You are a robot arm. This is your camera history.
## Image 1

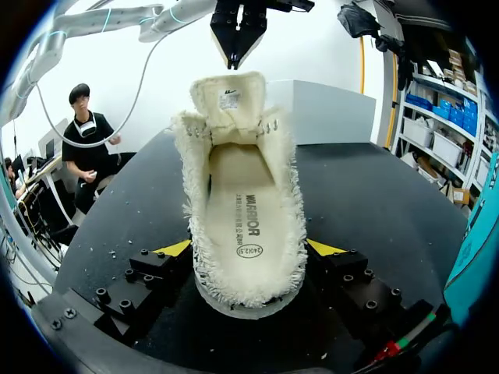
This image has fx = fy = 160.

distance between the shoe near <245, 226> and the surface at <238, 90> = 134 millimeters.
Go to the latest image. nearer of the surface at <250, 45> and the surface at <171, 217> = The surface at <250, 45>.
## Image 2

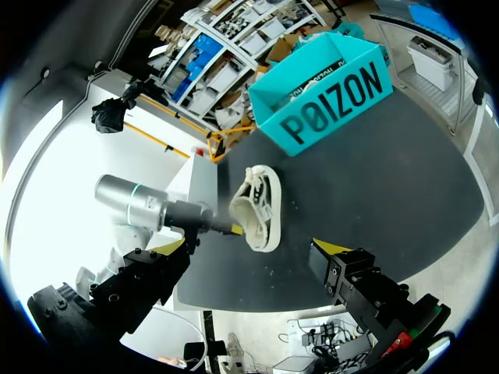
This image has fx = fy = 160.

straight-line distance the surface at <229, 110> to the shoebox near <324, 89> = 2478 millimeters.
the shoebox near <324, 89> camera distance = 302 millimeters.
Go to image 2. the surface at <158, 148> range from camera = 2035 millimeters.
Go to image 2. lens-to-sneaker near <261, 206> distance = 404 millimeters.
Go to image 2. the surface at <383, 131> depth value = 286 millimeters.
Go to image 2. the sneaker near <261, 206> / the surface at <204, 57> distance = 2161 millimeters.
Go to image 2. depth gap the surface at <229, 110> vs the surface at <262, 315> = 1497 millimeters.
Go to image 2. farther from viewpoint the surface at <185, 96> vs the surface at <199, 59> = The surface at <185, 96>.
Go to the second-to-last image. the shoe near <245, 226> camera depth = 122 millimeters.
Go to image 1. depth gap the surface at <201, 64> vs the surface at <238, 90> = 981 millimeters.
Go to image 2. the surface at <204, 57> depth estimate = 1592 millimeters.
